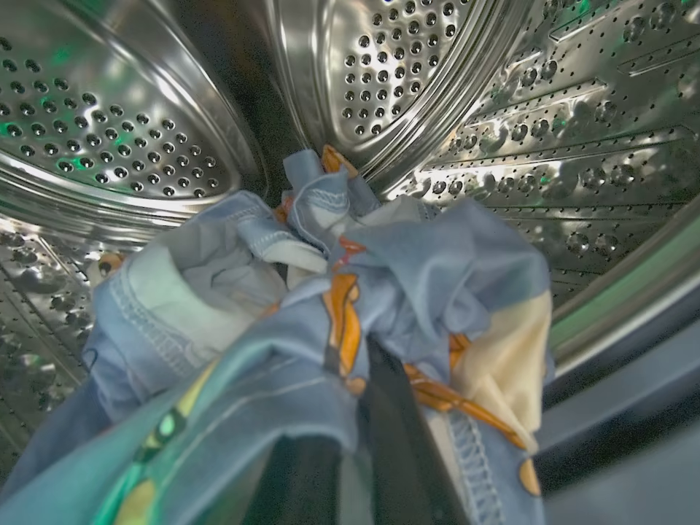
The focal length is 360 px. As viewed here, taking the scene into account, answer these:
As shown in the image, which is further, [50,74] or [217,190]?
[217,190]

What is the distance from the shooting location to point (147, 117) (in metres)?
0.316

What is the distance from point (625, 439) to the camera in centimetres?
11.0

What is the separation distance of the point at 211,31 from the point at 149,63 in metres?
0.058

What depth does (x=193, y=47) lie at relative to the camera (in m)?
0.280

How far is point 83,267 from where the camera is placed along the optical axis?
1.024ft

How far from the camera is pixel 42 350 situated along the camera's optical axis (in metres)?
0.250

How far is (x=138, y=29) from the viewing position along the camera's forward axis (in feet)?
0.872

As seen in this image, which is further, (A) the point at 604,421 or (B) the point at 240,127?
(B) the point at 240,127

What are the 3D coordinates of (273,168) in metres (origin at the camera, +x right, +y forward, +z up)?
(-0.078, 0.371, 0.097)

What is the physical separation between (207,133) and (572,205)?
31.2cm

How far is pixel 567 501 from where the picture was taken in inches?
4.39

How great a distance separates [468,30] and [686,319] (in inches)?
11.70

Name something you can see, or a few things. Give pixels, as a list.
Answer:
- clothes (308, 307)

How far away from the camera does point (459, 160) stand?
328mm

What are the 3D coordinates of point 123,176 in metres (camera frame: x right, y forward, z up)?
(-0.215, 0.347, 0.082)

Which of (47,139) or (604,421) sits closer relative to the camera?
(604,421)
